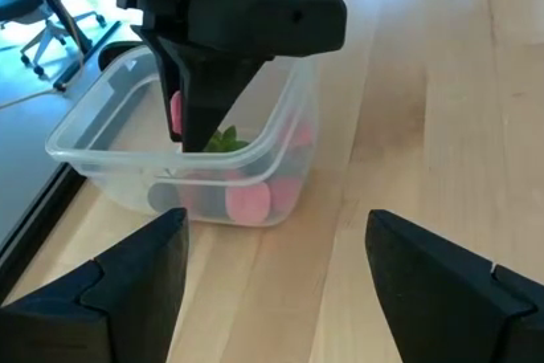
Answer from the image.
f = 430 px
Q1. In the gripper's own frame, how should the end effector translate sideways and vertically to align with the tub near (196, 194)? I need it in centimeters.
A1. Go 3.8 cm to the left and 6.0 cm down.

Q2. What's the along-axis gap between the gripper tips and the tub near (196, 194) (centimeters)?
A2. Approximately 15.0 cm.

